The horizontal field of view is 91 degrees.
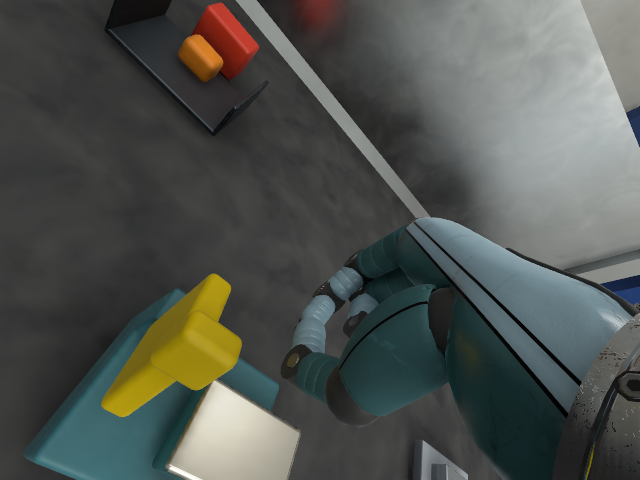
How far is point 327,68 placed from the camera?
486mm

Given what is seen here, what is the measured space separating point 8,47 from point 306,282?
0.293 metres

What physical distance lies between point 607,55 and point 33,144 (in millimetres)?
4407

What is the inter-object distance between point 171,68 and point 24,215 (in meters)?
0.191

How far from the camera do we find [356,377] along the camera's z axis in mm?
85

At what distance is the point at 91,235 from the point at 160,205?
0.180 feet

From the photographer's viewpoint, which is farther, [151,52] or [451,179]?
[451,179]

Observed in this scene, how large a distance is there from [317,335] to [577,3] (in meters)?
0.495

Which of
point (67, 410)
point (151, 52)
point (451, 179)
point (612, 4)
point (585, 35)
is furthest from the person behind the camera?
point (612, 4)

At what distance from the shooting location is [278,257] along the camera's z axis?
1.051 feet

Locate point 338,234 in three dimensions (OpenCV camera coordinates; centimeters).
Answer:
(2.4, -0.7, 40.9)

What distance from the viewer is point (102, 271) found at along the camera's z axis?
0.206 meters

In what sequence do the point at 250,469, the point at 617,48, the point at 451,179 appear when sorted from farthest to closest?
the point at 617,48, the point at 451,179, the point at 250,469

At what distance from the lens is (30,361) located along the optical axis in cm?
16.7

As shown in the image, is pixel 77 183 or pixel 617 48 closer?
pixel 77 183

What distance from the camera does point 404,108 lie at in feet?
1.621

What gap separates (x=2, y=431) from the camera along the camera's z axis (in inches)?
5.97

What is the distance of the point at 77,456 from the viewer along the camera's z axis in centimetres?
13.4

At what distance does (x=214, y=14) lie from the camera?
1.020ft

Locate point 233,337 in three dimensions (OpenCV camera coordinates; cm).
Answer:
(-2.7, 3.1, 9.9)

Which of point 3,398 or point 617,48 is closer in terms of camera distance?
point 3,398

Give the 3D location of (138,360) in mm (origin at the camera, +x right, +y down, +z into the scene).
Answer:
(-69, 46, 119)

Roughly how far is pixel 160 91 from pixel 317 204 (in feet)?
0.670
